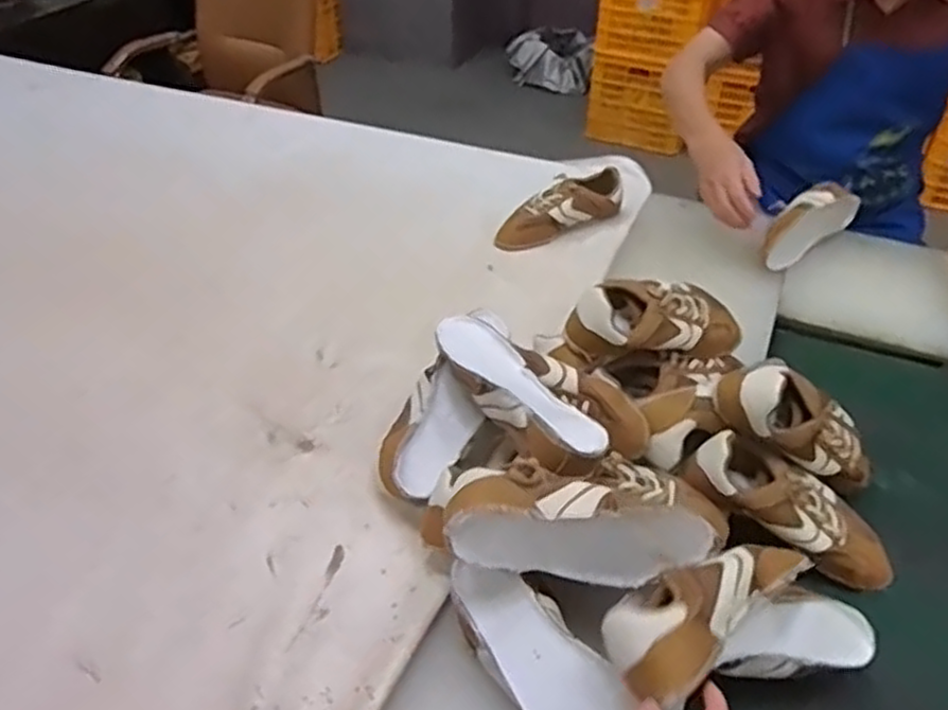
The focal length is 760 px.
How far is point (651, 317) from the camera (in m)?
0.850
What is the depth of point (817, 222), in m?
1.159
